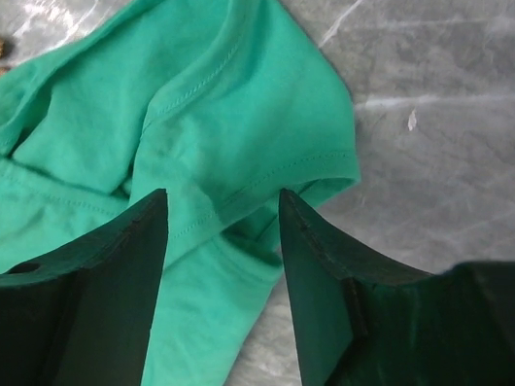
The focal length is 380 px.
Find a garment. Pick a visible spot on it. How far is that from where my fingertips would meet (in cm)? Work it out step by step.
Where the fingertips would meet: at (222, 198), depth ≈ 14.9 cm
Garment: at (201, 96), depth ≈ 15.1 cm
Forward = object depth − fingertip depth = 15.1 − 14.9 = 0.2 cm
Right of the fingertips ≈ -0.8 cm
Down from the fingertips ≈ -4.0 cm
Straight-line distance = √(forward² + right² + down²) = √(0.2² + (-0.8)² + (-4.0)²) = 4.1 cm
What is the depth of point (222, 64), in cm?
14.4
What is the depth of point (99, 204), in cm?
18.3
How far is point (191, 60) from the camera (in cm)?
15.2
